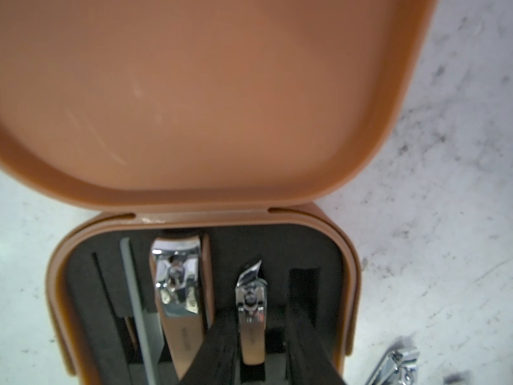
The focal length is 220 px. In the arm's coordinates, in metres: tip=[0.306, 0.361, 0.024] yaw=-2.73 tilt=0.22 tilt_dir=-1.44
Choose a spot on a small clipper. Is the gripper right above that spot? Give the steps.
Small clipper: pixel (250, 316)
Where the gripper would land: (261, 312)
Gap right in the image ≈ -0.005 m
Gap up in the image ≈ 0.009 m
Image right, in the arm's axes = (cos(yaw), sin(yaw)) = (cos(-2.73), sin(-2.73)) = (-0.916, -0.400)
Image up, in the arm's axes = (-sin(yaw), cos(yaw)) = (0.400, -0.916)
Move = gap right × image right + gap up × image up = -0.005 × (-0.916, -0.400) + 0.009 × (0.400, -0.916) = (0.008, -0.006) m
Target = tip + move = (0.306, 0.361) + (0.008, -0.006) = (0.314, 0.355) m
Distance to move = √(0.008² + (-0.006)²) = 0.010 m
Lined up (within 0.02 m)? 0.010 < 0.02, so yes
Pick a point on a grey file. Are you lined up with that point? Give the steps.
Grey file: pixel (135, 293)
Where the gripper would land: (261, 312)
Gap right in the image ≈ -0.046 m
Gap up in the image ≈ 0.019 m
Image right, in the arm's axes = (cos(yaw), sin(yaw)) = (cos(-2.73), sin(-2.73)) = (-0.916, -0.400)
Image up, in the arm's axes = (-sin(yaw), cos(yaw)) = (0.400, -0.916)
Move = gap right × image right + gap up × image up = -0.046 × (-0.916, -0.400) + 0.019 × (0.400, -0.916) = (0.050, 0.001) m
Target = tip + move = (0.306, 0.361) + (0.050, 0.001) = (0.356, 0.362) m
Distance to move = √(0.050² + 0.001²) = 0.050 m
Lined up (within 0.02 m)? 0.050 ≥ 0.02, so no
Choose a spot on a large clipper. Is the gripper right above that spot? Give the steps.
Large clipper: pixel (182, 300)
Where the gripper would land: (261, 312)
Gap right in the image ≈ -0.028 m
Gap up in the image ≈ 0.021 m
Image right, in the arm's axes = (cos(yaw), sin(yaw)) = (cos(-2.73), sin(-2.73)) = (-0.916, -0.400)
Image up, in the arm's axes = (-sin(yaw), cos(yaw)) = (0.400, -0.916)
Move = gap right × image right + gap up × image up = -0.028 × (-0.916, -0.400) + 0.021 × (0.400, -0.916) = (0.034, -0.008) m
Target = tip + move = (0.306, 0.361) + (0.034, -0.008) = (0.340, 0.353) m
Distance to move = √(0.034² + (-0.008)²) = 0.035 m
Lined up (within 0.02 m)? 0.035 ≥ 0.02, so no
